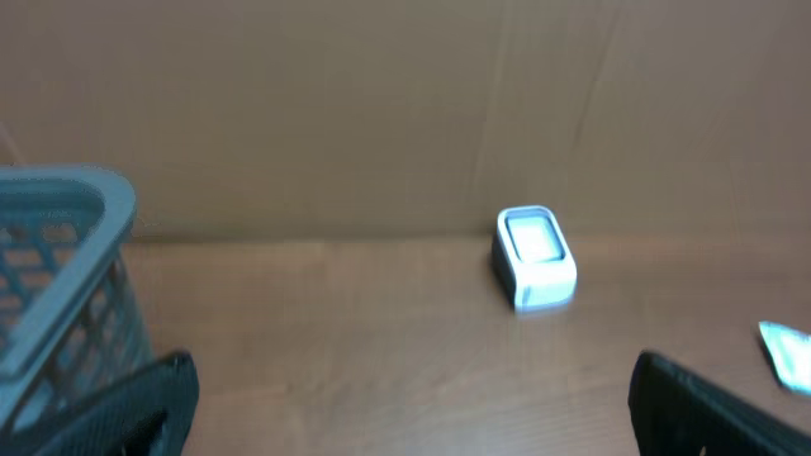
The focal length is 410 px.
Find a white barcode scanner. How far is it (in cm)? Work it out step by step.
Location: (534, 261)
Edge pixels: (509, 207), (553, 307)
Apparent size = sqrt((553 - 509)^2 + (307 - 207)^2) = 109 px
Actual size ≈ 15.2 cm
Depth = focal length * actual size / apparent size = 410 * 15.2 / 109 = 57.2 cm
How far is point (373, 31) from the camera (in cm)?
48.7
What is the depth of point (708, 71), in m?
0.547
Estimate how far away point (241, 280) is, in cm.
59.5
